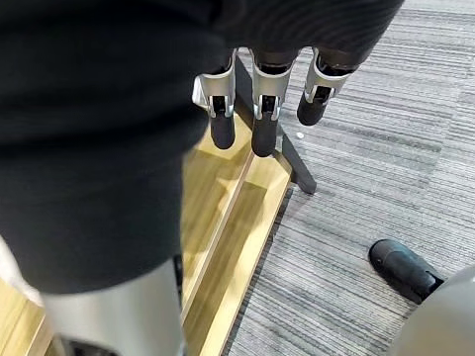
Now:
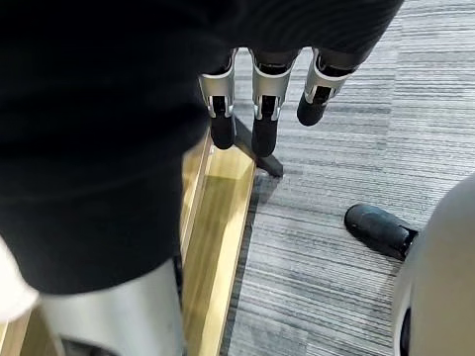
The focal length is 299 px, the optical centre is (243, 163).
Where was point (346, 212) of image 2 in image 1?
[373, 244]
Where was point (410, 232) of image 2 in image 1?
[436, 281]
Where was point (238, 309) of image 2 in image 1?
[245, 316]
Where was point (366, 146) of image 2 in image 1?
[407, 182]
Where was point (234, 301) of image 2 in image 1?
[242, 307]
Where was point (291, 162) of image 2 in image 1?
[325, 182]
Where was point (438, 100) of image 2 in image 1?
out of view
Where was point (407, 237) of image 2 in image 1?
[432, 285]
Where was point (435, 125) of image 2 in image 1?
out of view
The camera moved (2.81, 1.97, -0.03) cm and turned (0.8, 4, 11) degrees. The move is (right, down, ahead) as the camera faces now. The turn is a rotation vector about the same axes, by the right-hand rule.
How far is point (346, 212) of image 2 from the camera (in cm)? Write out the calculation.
In image 1: (373, 244)
Lens distortion: small
Without the rotation = (373, 244) rotated by (-0.8, -4, -11) degrees = (362, 222)
Shift in x = 362 - 346 = 16 px
Pixels from centre = 362 - 243 = 119 px
Depth = (focal length * move right - pixels from centre * move ahead) / shift = (299 * 2.81 - 119 * (-0.03)) / 16 = (840.19 - (-3.57)) / 16 = 843.76 / 16 = 52.7 cm
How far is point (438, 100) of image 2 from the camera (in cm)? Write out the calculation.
In image 1: out of view, so can't triangulate
Depth ≈ 53.1 cm
